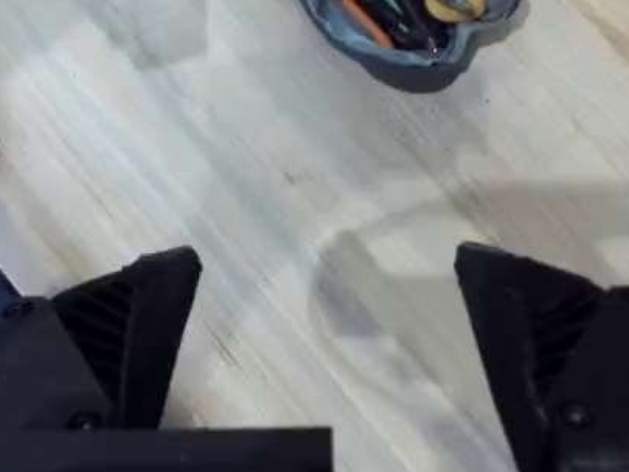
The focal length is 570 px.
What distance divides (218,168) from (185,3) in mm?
121

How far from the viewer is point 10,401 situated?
117mm

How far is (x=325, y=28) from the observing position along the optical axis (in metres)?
0.297

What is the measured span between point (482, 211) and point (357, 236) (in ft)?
0.280

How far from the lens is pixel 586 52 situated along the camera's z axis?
0.346 meters

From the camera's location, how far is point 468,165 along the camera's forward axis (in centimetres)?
37.2

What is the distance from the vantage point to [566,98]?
35.3 centimetres

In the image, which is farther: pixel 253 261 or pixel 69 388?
pixel 253 261

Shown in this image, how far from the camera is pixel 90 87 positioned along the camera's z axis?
43.3cm

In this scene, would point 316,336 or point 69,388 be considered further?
point 316,336

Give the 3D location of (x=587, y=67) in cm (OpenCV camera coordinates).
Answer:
(17.0, -10.5, 34.7)

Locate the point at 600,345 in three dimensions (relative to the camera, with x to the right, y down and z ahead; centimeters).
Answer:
(6.0, 2.3, 11.9)

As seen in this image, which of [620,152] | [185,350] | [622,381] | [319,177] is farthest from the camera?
[185,350]

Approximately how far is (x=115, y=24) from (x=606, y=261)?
1.254 ft

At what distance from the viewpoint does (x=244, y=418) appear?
0.436 meters

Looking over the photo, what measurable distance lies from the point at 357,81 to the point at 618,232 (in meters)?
0.194

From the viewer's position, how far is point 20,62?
0.446m

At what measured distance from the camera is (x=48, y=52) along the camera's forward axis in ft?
1.438

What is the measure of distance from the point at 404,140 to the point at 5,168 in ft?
1.049

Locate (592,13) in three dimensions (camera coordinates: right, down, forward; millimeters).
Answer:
(171, -137, 343)

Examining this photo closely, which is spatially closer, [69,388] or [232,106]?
[69,388]

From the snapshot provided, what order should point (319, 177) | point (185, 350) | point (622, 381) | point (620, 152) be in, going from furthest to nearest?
point (185, 350), point (319, 177), point (620, 152), point (622, 381)

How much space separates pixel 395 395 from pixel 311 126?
19.9 centimetres
